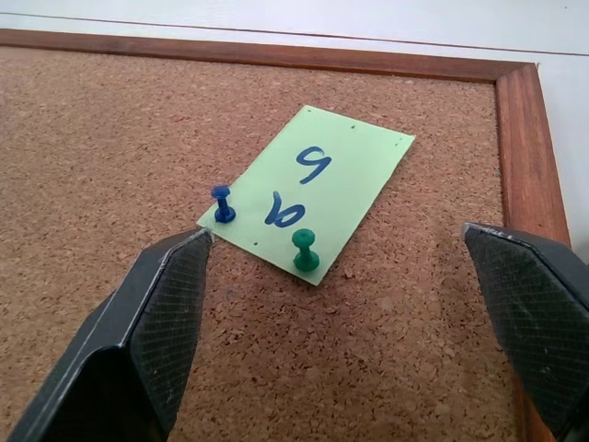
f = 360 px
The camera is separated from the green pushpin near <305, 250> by 11 centimetres.
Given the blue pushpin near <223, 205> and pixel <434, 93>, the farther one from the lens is pixel <434, 93>.
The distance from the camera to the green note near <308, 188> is 14 centimetres.
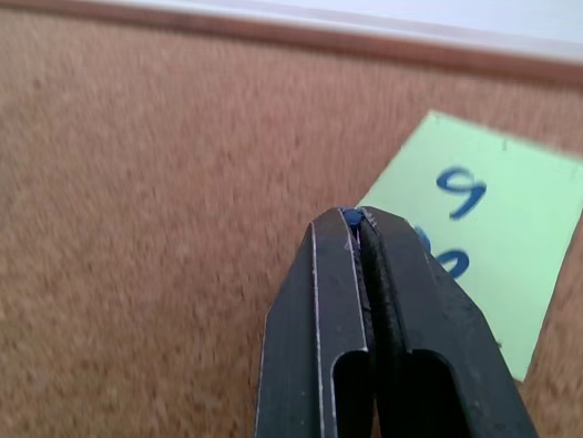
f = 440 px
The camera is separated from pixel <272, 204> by 13 centimetres.
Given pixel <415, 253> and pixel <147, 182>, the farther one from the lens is pixel <147, 182>.
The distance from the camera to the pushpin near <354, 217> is 10 centimetres.
